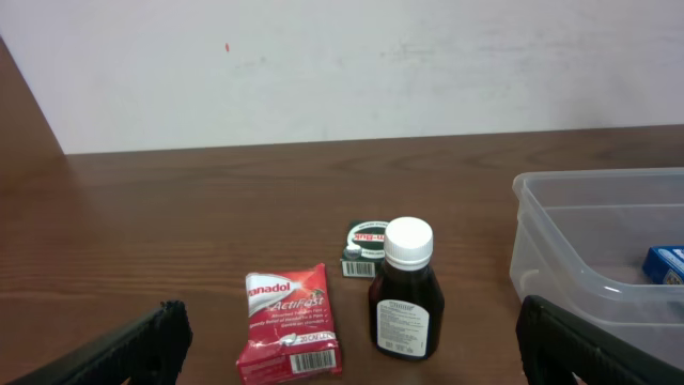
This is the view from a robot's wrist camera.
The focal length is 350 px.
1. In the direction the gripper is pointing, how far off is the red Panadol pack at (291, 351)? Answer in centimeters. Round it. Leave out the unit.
9
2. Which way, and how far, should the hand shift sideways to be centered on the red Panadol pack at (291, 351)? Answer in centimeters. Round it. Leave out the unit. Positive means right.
-4
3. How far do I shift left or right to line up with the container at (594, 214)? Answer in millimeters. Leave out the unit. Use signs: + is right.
218
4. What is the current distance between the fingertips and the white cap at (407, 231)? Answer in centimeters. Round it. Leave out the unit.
13
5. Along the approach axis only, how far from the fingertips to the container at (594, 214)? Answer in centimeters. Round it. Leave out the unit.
19
